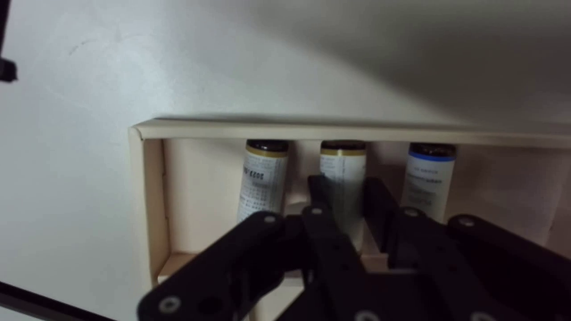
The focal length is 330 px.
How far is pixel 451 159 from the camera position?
171 millimetres

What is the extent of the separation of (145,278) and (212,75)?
12.1 centimetres

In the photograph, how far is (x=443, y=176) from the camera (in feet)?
0.564

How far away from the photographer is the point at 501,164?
195mm

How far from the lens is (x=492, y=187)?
7.82 inches

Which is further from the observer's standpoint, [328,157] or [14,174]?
[14,174]

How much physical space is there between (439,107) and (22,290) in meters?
0.293

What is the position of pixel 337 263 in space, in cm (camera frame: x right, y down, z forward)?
(1.4, 2.8, 9.0)

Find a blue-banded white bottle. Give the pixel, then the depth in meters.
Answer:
(427, 178), 0.173 meters

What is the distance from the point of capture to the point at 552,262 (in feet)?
0.324

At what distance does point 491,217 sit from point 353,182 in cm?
10.6

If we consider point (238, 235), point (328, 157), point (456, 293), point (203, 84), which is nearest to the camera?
point (456, 293)

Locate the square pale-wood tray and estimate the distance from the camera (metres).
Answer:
(286, 130), 0.165 metres

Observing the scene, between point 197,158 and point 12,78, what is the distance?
0.110 metres

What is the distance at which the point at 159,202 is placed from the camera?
0.632ft

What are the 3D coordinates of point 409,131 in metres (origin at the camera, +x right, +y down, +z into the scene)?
(0.064, -0.016, 0.170)

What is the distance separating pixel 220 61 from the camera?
18.2 cm

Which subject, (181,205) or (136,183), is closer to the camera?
(136,183)

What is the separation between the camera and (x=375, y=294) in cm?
7.7
